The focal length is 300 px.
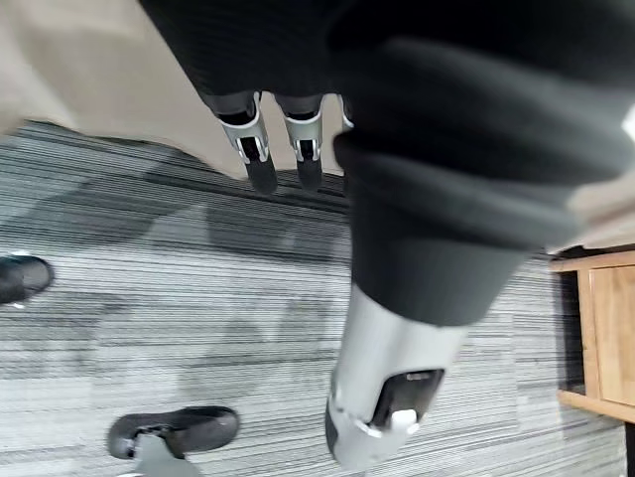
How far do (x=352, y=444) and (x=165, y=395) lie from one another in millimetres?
487

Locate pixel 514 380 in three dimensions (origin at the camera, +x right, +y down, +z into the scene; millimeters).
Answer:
(440, 308, 701)

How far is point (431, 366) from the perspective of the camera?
74mm

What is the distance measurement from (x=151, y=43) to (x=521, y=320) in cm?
84.8

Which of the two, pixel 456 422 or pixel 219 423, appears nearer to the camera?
pixel 219 423

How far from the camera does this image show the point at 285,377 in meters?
0.531

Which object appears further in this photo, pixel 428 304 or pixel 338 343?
pixel 338 343

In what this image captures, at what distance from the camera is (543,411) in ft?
2.354

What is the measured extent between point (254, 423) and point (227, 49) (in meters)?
0.565

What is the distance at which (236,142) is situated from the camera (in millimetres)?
131

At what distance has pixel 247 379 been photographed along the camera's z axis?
0.508 metres

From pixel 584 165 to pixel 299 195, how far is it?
55.0 cm

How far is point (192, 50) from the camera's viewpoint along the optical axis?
0.209 ft

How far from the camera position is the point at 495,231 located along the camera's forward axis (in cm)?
5.5

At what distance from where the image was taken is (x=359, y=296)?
7.4 centimetres

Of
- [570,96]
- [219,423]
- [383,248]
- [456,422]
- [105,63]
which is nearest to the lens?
[570,96]

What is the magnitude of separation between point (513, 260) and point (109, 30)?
209 millimetres

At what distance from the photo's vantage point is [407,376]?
0.074 metres

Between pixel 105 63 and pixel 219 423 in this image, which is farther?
pixel 219 423

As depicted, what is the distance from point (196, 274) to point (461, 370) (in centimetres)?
58.8

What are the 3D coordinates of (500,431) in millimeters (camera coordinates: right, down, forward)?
(396, 416, 680)

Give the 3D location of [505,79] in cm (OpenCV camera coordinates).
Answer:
(2.6, -2.4, 4.3)

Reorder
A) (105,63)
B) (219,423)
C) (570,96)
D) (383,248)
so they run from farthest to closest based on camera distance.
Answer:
(219,423) → (105,63) → (383,248) → (570,96)
